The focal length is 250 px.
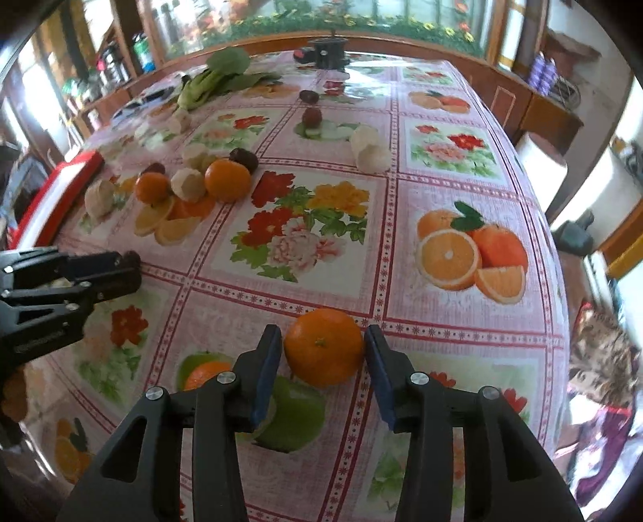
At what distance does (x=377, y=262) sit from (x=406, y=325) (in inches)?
1.71

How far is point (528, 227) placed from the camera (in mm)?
146

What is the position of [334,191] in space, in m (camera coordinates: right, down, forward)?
(0.012, -0.057, 0.180)

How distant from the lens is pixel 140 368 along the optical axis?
12.1 cm

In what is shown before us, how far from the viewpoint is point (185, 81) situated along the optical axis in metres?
0.288

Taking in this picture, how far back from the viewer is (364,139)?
0.176 m

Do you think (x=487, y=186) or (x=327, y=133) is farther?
(x=327, y=133)

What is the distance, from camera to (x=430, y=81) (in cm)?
29.1

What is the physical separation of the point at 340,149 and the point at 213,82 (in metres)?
0.299

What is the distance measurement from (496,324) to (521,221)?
98 mm

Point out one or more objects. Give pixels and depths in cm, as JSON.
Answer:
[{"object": "orange", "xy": [324, 345], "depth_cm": 9.7}]

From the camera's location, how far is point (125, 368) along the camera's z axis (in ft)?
0.394

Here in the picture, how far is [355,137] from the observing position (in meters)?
0.182

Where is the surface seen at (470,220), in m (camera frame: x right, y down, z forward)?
(0.112, -0.035, 0.156)

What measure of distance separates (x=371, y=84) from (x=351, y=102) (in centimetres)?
8.4

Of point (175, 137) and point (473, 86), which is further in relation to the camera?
point (473, 86)

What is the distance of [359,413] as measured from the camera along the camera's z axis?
0.354 ft

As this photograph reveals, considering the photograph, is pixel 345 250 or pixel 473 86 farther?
pixel 473 86
